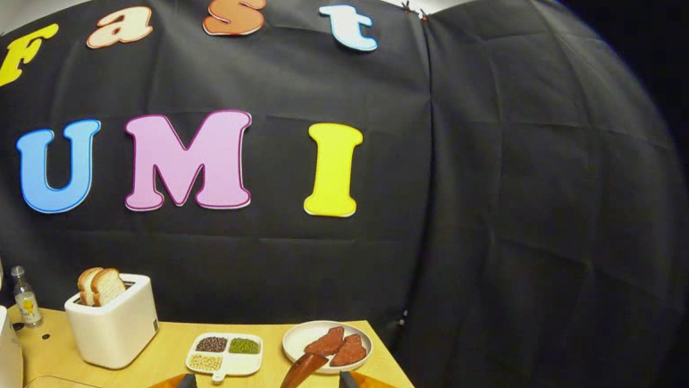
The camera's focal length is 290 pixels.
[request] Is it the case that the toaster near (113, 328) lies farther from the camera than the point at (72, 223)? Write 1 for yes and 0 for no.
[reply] 0
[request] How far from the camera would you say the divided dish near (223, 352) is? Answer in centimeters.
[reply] 48
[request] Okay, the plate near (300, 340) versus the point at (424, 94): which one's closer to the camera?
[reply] plate near (300, 340)
